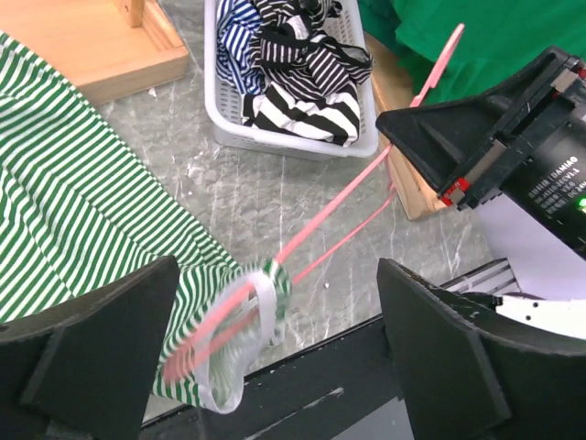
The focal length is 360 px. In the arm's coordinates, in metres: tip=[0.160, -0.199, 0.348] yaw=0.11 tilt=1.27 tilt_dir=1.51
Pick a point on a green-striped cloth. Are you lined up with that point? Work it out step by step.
Green-striped cloth: at (88, 215)
Spot straight below the gripper: (154, 319)
Error right in the image: about -0.092 m
Error up in the image: about 0.109 m
Image right, in the arm's axes = (cos(yaw), sin(yaw)) = (cos(0.11), sin(0.11)) = (0.994, 0.110)
Image up, in the arm's axes = (-sin(yaw), cos(yaw)) = (-0.110, 0.994)
Move = error right * image right + error up * image up = -0.092 * (0.994, 0.110) + 0.109 * (-0.110, 0.994) = (-0.103, 0.098) m
Goal = tip + move = (0.160, -0.199) + (-0.103, 0.098) = (0.057, -0.101) m
Distance to move = sqrt((-0.103)^2 + 0.098^2) = 0.142 m
Lined up (within 0.02 m)? 0.142 >= 0.02, so no
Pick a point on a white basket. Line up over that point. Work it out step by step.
White basket: at (279, 142)
Spot straight below the gripper: (154, 319)
Error right in the image: about 0.109 m
Error up in the image: about 0.221 m
Image right, in the arm's axes = (cos(yaw), sin(yaw)) = (cos(0.11), sin(0.11)) = (0.994, 0.110)
Image up, in the arm's axes = (-sin(yaw), cos(yaw)) = (-0.110, 0.994)
Move = error right * image right + error up * image up = 0.109 * (0.994, 0.110) + 0.221 * (-0.110, 0.994) = (0.084, 0.232) m
Goal = tip + move = (0.160, -0.199) + (0.084, 0.232) = (0.244, 0.033) m
Distance to move = sqrt(0.084^2 + 0.232^2) = 0.247 m
Lined up before moving (within 0.02 m)? 0.247 >= 0.02, so no
